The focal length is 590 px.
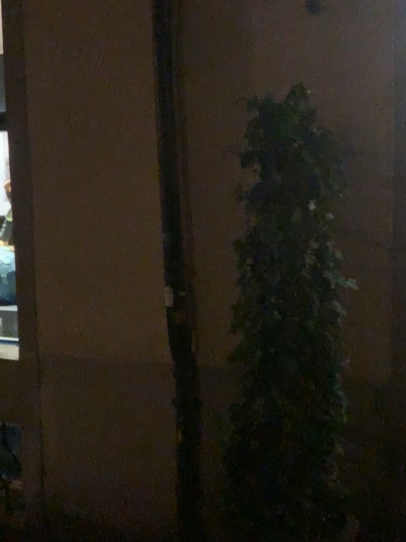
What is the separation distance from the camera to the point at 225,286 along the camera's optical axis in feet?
9.23

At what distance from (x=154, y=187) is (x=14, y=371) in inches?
54.1

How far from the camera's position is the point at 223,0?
2733 millimetres

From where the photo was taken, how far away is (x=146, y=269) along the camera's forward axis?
9.80 feet

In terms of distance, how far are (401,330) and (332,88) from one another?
1.09m

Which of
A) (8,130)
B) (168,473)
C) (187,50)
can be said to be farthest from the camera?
(8,130)

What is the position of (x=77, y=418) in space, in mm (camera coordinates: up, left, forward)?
(-806, 688, 3198)

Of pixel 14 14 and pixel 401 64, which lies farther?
pixel 14 14

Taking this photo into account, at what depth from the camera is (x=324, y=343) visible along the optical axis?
2.22 m

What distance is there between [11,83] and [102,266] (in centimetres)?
113

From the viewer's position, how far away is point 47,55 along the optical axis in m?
3.10

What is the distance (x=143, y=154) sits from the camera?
116 inches

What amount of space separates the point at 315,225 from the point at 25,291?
1.78 meters

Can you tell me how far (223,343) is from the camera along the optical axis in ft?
9.36

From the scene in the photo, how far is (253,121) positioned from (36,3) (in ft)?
5.15

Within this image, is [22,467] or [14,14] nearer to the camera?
[14,14]

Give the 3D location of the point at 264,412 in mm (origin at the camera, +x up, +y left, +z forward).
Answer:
(-532, -230, 2213)

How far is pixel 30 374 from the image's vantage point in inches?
130

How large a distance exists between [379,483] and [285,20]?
2099 millimetres

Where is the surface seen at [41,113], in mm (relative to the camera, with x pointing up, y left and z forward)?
(840, 859, 3141)

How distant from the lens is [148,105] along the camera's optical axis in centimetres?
291

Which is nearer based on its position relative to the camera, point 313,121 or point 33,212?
point 313,121

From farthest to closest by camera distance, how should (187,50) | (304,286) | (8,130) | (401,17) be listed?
1. (8,130)
2. (187,50)
3. (401,17)
4. (304,286)
